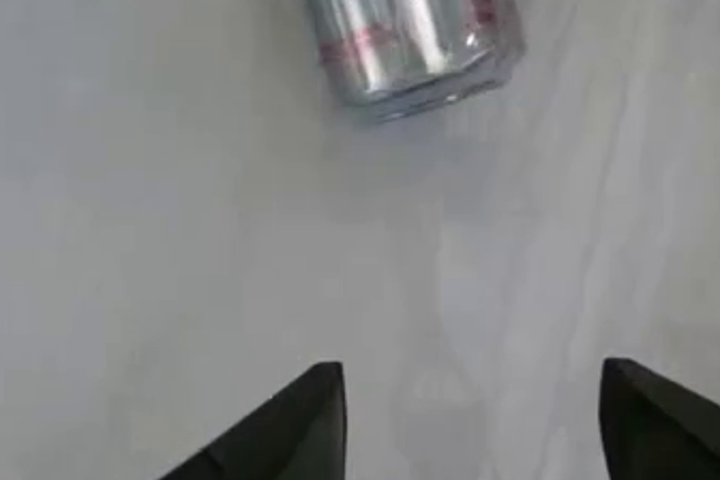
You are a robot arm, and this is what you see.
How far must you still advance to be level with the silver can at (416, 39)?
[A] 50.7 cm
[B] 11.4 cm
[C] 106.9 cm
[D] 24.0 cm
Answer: [B]
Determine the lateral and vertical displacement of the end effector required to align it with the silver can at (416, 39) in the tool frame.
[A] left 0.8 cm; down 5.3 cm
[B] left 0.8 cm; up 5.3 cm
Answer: [B]
